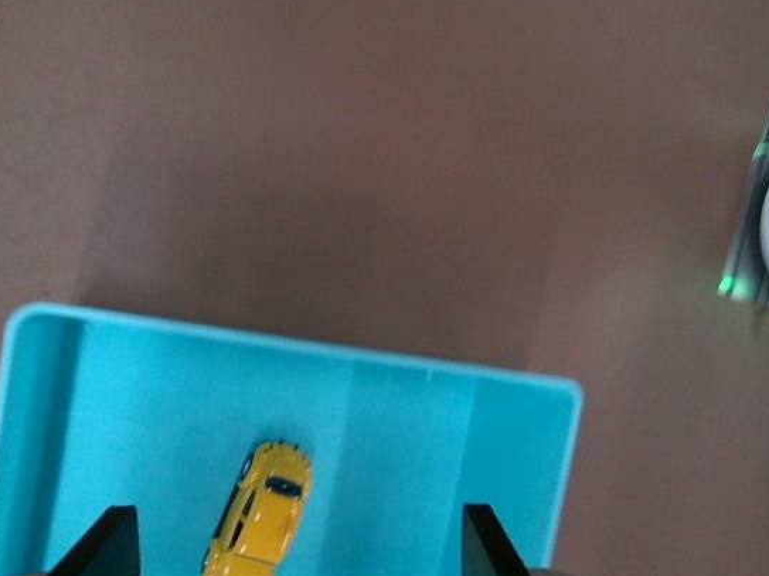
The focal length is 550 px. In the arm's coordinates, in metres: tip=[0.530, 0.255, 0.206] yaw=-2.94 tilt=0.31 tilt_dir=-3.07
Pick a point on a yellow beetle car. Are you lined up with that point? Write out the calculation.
Yellow beetle car: at (261, 520)
Where the gripper would land: (225, 365)
Offset right in the picture ≈ 0.014 m
Offset up in the picture ≈ -0.089 m
Picture right, in the arm's axes = (cos(yaw), sin(yaw)) = (cos(-2.94), sin(-2.94)) = (-0.980, -0.200)
Picture up, in the arm's axes = (-sin(yaw), cos(yaw)) = (0.200, -0.980)
Move = offset right × picture right + offset up × picture up = 0.014 × (-0.980, -0.200) + (-0.089) × (0.200, -0.980) = (-0.032, 0.084) m
Goal = tip + move = (0.530, 0.255) + (-0.032, 0.084) = (0.498, 0.339) m
Length of the move = √((-0.032)² + 0.084²) = 0.090 m
Lined up (within 0.02 m)? 0.090 ≥ 0.02, so no
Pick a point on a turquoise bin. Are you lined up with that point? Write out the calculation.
Turquoise bin: at (122, 408)
Where the gripper would land: (225, 365)
Offset right in the picture ≈ -0.065 m
Offset up in the picture ≈ -0.021 m
Picture right, in the arm's axes = (cos(yaw), sin(yaw)) = (cos(-2.94), sin(-2.94)) = (-0.980, -0.200)
Picture up, in the arm's axes = (-sin(yaw), cos(yaw)) = (0.200, -0.980)
Move = offset right × picture right + offset up × picture up = -0.065 × (-0.980, -0.200) + (-0.021) × (0.200, -0.980) = (0.060, 0.034) m
Goal = tip + move = (0.530, 0.255) + (0.060, 0.034) = (0.590, 0.289) m
Length of the move = √(0.060² + 0.034²) = 0.069 m
Lined up (within 0.02 m)? 0.069 ≥ 0.02, so no
